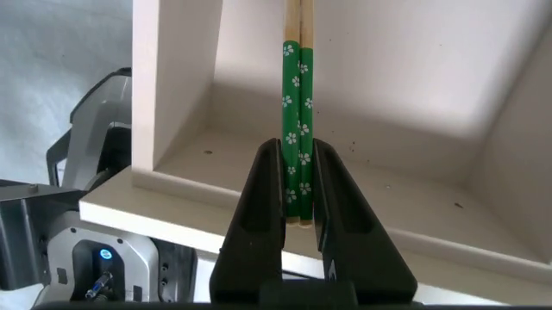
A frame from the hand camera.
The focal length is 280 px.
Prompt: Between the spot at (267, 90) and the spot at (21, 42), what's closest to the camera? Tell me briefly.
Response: The spot at (267, 90) is in front.

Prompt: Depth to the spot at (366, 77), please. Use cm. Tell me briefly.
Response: The depth is 31.9cm.

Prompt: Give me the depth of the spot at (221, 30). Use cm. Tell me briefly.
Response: About 32.8cm from the camera.

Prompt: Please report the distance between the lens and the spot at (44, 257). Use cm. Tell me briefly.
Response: Close to 35.5cm.

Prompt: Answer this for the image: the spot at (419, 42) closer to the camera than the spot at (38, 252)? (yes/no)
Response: yes

